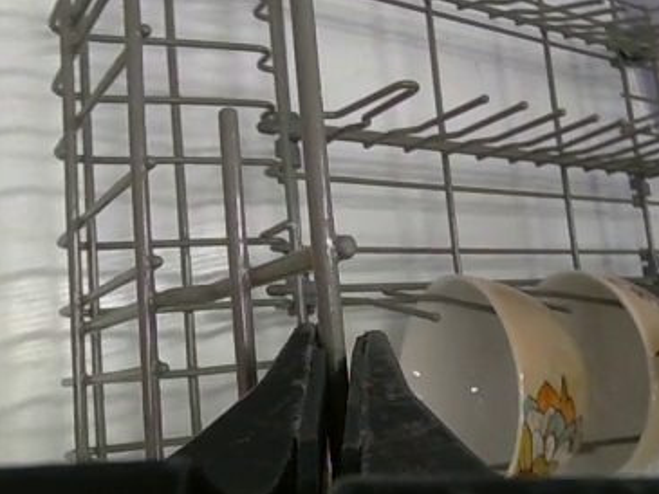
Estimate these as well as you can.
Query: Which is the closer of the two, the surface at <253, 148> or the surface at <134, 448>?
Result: The surface at <134, 448>.
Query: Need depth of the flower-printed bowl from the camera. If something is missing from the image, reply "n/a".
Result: 34.2 cm.
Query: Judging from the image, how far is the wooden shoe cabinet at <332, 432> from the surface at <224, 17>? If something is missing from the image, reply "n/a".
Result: n/a
